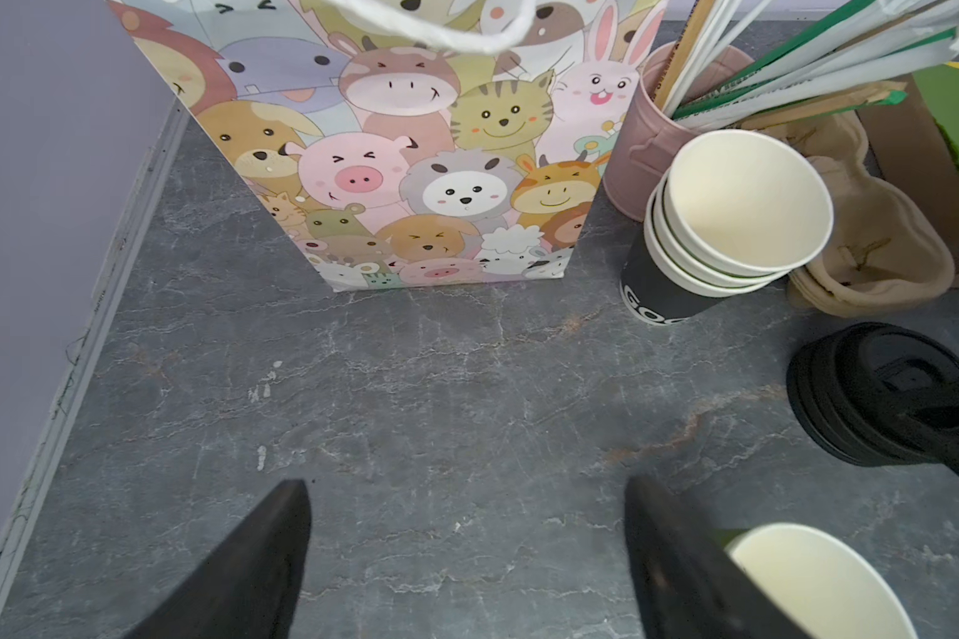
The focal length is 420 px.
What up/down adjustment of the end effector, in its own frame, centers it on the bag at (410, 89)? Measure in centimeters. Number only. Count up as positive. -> 6.8
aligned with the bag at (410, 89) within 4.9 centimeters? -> No
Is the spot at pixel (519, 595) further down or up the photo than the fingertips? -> Down
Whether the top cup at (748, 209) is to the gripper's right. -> Yes
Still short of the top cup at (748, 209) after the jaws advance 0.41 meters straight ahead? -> No
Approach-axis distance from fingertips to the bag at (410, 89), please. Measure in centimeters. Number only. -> 14.6
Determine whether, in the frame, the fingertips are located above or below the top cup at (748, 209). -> Below
